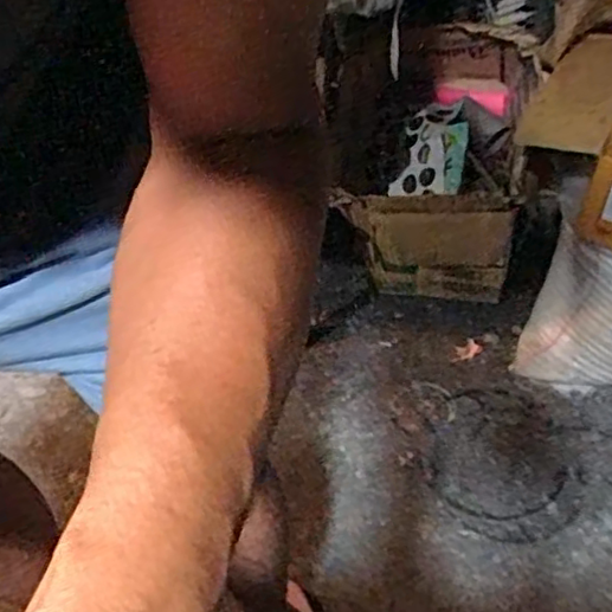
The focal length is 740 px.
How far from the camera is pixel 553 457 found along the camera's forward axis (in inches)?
45.01

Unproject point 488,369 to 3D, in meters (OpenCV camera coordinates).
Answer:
(0.315, 0.110, 1.278)

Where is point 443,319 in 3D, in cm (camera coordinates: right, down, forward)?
(24.7, 2.3, 132.9)

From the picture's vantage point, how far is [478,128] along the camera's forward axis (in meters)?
1.279

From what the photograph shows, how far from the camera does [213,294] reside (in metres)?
0.277

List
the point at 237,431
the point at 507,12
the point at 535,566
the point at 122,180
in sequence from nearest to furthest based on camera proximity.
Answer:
the point at 237,431, the point at 122,180, the point at 535,566, the point at 507,12

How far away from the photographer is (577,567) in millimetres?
1036

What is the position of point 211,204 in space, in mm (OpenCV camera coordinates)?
(-38, -41, 296)

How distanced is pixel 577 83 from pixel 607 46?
8.1 cm

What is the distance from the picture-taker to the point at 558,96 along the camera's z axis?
44.50 inches

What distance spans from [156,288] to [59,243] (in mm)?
215

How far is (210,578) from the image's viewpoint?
0.769 ft

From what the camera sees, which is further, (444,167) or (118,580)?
(444,167)

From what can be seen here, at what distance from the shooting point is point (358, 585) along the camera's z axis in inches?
41.50

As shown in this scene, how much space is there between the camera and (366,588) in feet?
3.445

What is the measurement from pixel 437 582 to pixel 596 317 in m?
0.463

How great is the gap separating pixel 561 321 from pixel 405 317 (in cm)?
27.9

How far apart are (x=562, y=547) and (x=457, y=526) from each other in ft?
0.485

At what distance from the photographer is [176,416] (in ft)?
0.812

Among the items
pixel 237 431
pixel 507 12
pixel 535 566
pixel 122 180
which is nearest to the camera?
pixel 237 431

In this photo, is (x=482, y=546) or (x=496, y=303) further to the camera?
(x=496, y=303)
